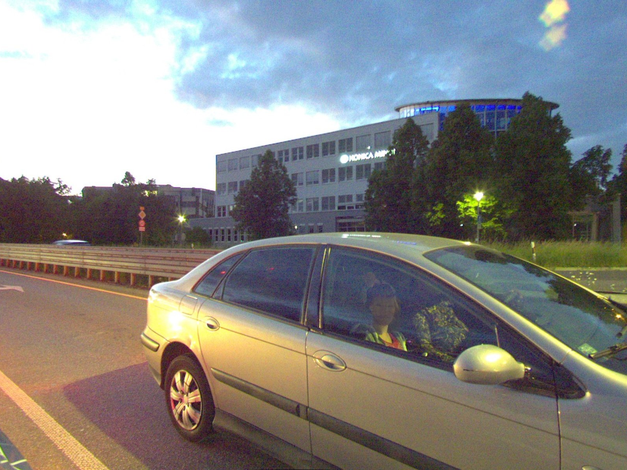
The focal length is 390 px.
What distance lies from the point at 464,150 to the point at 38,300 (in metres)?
26.3

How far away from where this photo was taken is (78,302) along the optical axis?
881cm

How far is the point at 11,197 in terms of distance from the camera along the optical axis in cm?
4712

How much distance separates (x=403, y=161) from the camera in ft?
113

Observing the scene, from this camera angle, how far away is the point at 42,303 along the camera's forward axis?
8.63 m

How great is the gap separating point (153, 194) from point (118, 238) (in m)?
15.0

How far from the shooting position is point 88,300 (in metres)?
9.12

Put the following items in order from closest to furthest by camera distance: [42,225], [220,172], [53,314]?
[53,314]
[42,225]
[220,172]

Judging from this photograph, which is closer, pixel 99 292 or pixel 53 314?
pixel 53 314

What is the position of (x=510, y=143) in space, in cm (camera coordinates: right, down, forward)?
(1500, -679, 3051)

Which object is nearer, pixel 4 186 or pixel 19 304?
pixel 19 304

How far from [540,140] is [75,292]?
34050 mm

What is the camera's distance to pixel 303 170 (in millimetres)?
55165

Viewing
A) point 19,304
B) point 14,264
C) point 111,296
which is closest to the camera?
point 19,304

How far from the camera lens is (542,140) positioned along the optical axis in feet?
93.1

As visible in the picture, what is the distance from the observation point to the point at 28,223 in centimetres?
4815

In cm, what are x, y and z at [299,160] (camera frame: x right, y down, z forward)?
(-224, -1162, 6280)

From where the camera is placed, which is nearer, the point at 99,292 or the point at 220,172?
the point at 99,292

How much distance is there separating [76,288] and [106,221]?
56010mm

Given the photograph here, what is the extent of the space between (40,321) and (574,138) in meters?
34.7

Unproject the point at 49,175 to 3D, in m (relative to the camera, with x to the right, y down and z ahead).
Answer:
(-50.78, -11.19, 73.00)

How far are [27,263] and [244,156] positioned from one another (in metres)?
45.6

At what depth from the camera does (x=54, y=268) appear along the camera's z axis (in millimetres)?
15167
